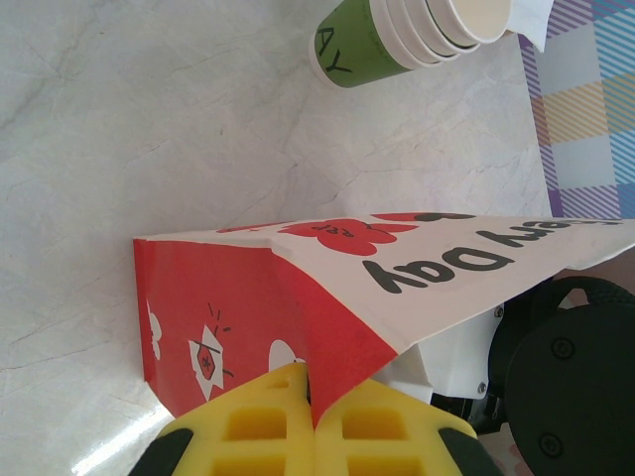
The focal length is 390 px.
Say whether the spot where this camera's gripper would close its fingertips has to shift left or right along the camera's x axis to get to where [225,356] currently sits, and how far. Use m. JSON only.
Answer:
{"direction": "left", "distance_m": 0.031}

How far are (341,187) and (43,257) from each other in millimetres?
259

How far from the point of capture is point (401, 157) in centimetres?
44.7

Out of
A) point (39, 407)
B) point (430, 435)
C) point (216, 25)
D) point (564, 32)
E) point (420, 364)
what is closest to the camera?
point (430, 435)

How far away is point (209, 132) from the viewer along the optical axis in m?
0.314

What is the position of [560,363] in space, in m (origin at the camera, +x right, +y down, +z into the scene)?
(0.076, 0.038, 0.118)

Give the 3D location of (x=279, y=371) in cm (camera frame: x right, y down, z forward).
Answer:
(-0.7, 2.9, 8.4)

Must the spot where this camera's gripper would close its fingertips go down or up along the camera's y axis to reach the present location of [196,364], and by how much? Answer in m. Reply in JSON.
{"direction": "down", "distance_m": 0.019}

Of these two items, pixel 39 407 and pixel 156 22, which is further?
pixel 156 22

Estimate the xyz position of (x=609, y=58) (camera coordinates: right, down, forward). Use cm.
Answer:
(45.7, -27.8, 59.2)

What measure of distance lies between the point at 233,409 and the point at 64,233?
242mm

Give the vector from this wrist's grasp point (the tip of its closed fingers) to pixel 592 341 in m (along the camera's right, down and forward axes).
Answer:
(0.081, -0.005, 0.019)

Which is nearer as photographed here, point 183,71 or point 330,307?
point 330,307

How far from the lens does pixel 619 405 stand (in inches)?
4.07

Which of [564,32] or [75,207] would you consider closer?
[75,207]

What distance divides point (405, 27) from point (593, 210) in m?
0.622

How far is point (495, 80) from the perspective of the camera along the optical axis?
0.563 m

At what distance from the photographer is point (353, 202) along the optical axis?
40.5 centimetres

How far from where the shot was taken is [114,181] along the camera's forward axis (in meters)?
0.273

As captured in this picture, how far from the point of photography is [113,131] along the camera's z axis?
0.894 ft

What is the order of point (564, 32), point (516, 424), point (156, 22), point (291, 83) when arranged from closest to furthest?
point (516, 424) < point (156, 22) < point (291, 83) < point (564, 32)

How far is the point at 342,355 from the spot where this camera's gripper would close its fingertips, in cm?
3.1

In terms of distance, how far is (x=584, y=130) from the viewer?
65.5 cm

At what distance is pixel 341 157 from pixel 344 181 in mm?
25

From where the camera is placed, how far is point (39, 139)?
0.812 feet

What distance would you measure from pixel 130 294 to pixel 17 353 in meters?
0.074

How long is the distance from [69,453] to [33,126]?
0.217 meters
